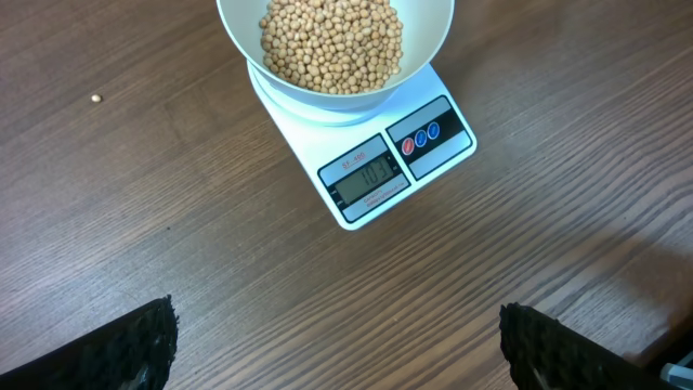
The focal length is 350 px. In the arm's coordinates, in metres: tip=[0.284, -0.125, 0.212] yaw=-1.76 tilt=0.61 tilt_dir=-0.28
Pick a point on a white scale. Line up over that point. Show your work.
White scale: pixel (374, 153)
Where the gripper would land: (329, 270)
Gap right in the image ~ 0.037 m
Gap up in the image ~ 0.104 m
Image right, in the arm's axes = (cos(yaw), sin(yaw)) = (cos(-1.76), sin(-1.76)) = (-0.188, -0.982)
Image up, in the arm's axes = (-sin(yaw), cos(yaw)) = (0.982, -0.188)
Move = gap right * image right + gap up * image up = 0.037 * (-0.188, -0.982) + 0.104 * (0.982, -0.188) = (0.095, -0.056) m
Target = tip + move = (0.284, -0.125) + (0.095, -0.056) = (0.379, -0.181) m
Distance to move = sqrt(0.095**2 + (-0.056)**2) = 0.110 m
Lined up already (within 0.02 m)? 0.110 >= 0.02, so no
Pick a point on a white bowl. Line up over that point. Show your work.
White bowl: pixel (425, 15)
Where the gripper would land: (329, 270)
Gap right in the image ~ 0.071 m
Gap up in the image ~ 0.204 m
Image right, in the arm's axes = (cos(yaw), sin(yaw)) = (cos(-1.76), sin(-1.76)) = (-0.188, -0.982)
Image up, in the arm's axes = (-sin(yaw), cos(yaw)) = (0.982, -0.188)
Move = gap right * image right + gap up * image up = 0.071 * (-0.188, -0.982) + 0.204 * (0.982, -0.188) = (0.187, -0.108) m
Target = tip + move = (0.284, -0.125) + (0.187, -0.108) = (0.471, -0.233) m
Distance to move = sqrt(0.187**2 + (-0.108)**2) = 0.216 m
Lined up already (within 0.02 m)? 0.216 >= 0.02, so no
